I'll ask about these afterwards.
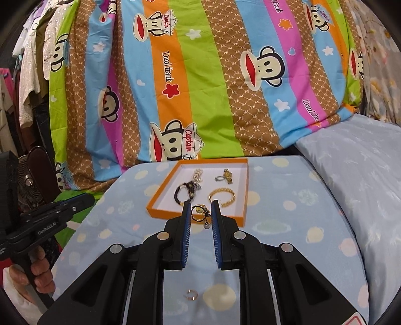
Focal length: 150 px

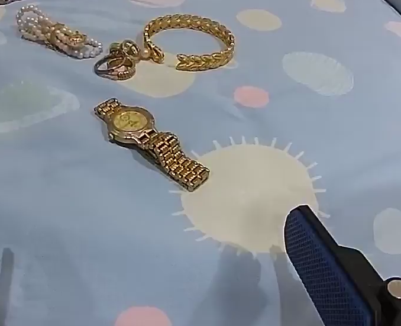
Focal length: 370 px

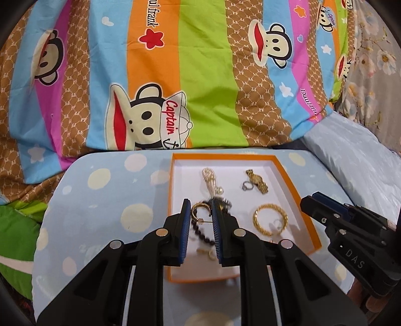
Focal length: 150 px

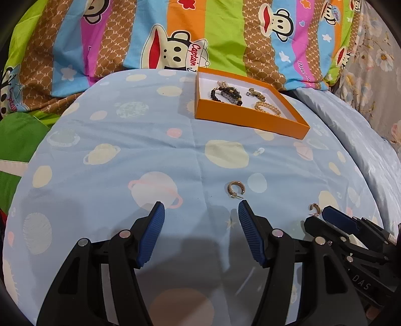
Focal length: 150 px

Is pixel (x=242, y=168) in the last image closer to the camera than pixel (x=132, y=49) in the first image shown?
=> yes
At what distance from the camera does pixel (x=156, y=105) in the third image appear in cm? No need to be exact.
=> 34
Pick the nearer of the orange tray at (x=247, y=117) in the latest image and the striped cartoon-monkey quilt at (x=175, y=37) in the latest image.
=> orange tray
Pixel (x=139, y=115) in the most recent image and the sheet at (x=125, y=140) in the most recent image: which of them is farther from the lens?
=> pixel (x=139, y=115) in the most recent image
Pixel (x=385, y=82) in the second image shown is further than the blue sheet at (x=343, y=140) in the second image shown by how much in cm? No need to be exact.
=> 4
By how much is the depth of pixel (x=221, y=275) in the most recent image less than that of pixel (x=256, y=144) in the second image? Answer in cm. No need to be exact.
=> 8
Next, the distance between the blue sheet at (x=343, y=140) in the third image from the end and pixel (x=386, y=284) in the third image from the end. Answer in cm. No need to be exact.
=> 12
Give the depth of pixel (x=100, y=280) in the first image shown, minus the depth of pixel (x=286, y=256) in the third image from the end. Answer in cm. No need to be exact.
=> -10
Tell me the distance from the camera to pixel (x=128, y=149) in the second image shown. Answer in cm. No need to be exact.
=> 17
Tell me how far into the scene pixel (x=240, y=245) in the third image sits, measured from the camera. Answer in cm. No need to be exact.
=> 7
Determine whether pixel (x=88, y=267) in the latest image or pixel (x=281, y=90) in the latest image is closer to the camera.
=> pixel (x=88, y=267) in the latest image
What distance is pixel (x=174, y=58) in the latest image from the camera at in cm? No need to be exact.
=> 37
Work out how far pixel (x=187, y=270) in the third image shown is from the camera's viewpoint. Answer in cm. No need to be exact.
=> 15
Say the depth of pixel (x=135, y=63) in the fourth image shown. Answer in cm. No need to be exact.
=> 36
